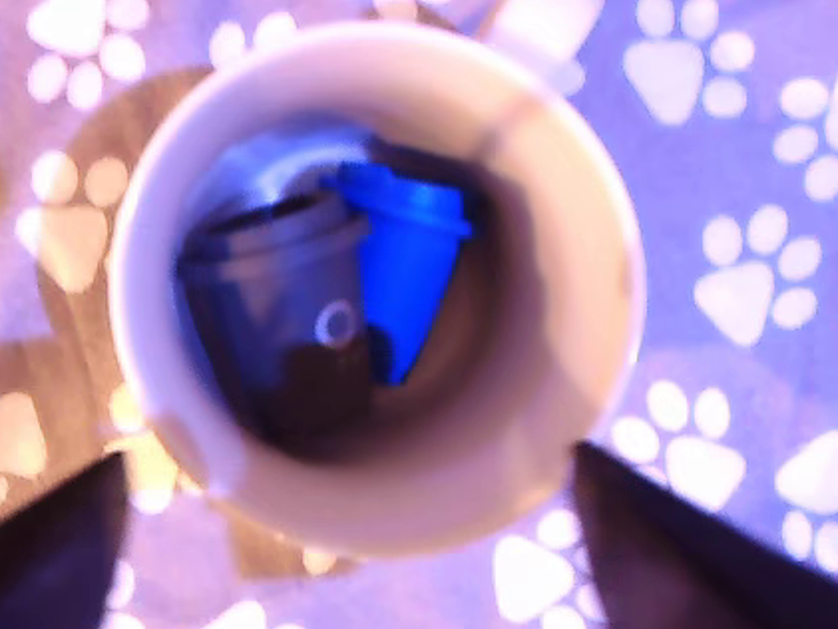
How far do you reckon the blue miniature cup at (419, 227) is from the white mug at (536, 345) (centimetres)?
roughly 3.2 cm
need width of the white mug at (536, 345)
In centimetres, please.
I'd estimate 8.0 cm.
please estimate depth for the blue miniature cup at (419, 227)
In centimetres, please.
About 17.6 cm.
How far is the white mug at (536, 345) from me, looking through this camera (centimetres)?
Roughly 16.1 cm.
